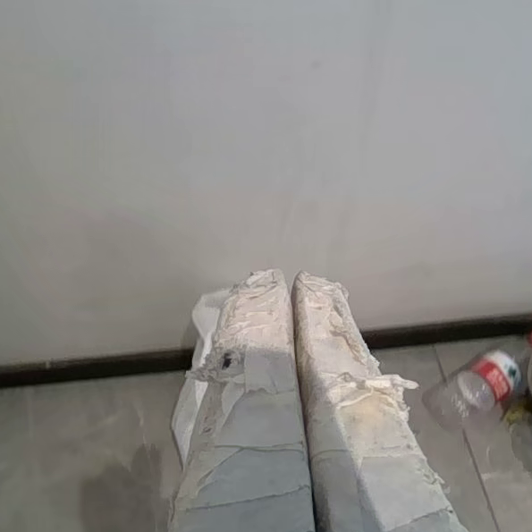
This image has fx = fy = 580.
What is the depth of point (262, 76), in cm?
53.1
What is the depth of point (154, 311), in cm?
78.3
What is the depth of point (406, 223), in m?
0.704
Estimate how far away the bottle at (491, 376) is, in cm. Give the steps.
Actual size ≈ 6.7 cm
Opposite edges: (479, 357), (506, 400)
Apparent size = √((506 - 479)² + (400 - 357)²) = 51 px
Depth = focal length · actual size / apparent size = 580 · 6.7 / 51 = 76.2 cm
